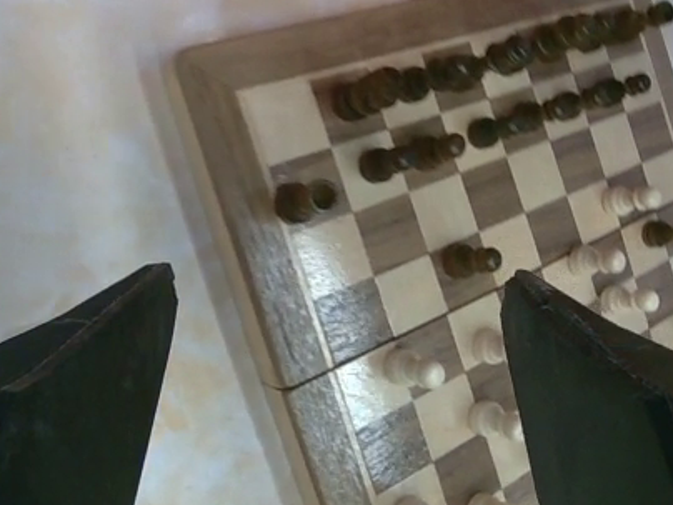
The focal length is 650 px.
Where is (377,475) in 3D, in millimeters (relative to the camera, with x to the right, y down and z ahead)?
(17, 95, 285)

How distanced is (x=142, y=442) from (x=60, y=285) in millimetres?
145

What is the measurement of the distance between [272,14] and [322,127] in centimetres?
6.4

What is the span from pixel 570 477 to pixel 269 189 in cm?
18.4

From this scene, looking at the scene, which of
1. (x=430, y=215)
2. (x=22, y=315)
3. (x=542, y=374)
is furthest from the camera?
(x=430, y=215)

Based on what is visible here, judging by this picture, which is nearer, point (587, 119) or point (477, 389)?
point (477, 389)

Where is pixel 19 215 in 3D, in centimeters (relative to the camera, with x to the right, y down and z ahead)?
(-12.3, -1.4, 24.9)

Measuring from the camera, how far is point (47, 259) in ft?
0.83

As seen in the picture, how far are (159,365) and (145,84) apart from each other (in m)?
0.17

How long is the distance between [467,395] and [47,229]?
0.645 feet

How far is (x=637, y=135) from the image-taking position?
364 millimetres

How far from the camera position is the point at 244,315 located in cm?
27.7

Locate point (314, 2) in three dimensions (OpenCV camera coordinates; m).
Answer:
(-0.011, -0.121, 0.306)

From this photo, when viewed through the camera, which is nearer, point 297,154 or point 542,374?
point 542,374

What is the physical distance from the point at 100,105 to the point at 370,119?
115 millimetres

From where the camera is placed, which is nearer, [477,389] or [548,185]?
[477,389]

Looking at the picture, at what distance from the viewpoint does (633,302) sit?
0.33 metres

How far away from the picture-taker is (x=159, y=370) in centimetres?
14.1

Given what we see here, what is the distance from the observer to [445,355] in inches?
11.89

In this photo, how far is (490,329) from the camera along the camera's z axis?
0.31 m

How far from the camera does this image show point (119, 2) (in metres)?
0.27

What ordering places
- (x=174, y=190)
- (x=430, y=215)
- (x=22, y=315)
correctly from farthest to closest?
1. (x=430, y=215)
2. (x=174, y=190)
3. (x=22, y=315)

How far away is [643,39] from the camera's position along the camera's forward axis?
0.37 m
